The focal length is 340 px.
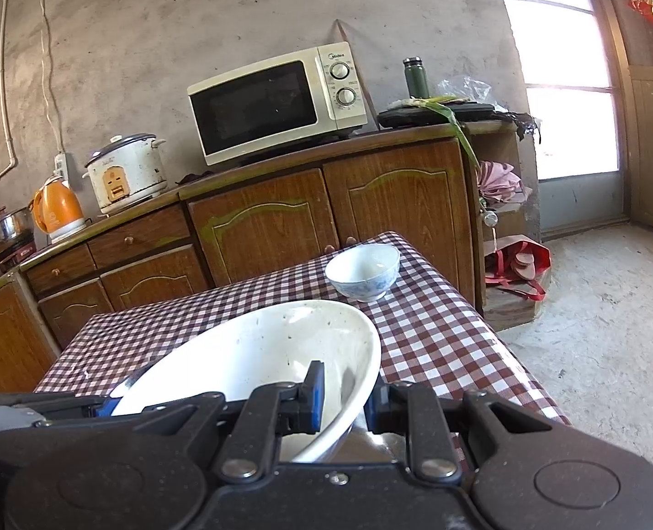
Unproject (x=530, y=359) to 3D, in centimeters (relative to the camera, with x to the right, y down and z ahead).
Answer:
(61.9, 27.7, 86.9)

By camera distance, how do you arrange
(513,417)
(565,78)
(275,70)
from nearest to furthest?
(513,417)
(275,70)
(565,78)

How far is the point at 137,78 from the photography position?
110.5 centimetres

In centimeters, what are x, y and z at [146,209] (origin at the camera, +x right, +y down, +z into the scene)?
(-50.1, -16.0, 84.6)

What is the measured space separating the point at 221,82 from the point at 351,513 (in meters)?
0.964

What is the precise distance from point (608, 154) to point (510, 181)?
4.052ft

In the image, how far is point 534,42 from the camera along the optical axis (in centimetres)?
120.2

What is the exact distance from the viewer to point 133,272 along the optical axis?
91.2cm

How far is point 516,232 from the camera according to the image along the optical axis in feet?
4.239

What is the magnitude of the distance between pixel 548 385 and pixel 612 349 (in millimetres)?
290

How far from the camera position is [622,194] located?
1463 millimetres

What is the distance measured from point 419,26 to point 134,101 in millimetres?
1196

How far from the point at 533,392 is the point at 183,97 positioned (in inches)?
56.04

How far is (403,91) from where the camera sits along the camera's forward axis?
3.879ft

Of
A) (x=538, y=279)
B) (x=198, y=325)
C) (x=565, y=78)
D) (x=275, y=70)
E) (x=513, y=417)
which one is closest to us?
(x=513, y=417)

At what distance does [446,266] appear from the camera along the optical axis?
92.2 centimetres

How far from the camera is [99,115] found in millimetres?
1146

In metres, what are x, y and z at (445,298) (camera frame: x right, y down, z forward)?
(0.184, 0.051, 0.502)

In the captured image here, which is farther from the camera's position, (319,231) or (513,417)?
(319,231)

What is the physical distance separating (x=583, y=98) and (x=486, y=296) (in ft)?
4.541

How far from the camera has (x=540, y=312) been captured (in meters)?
1.045

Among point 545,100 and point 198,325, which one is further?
point 545,100

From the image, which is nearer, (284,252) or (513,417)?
(513,417)
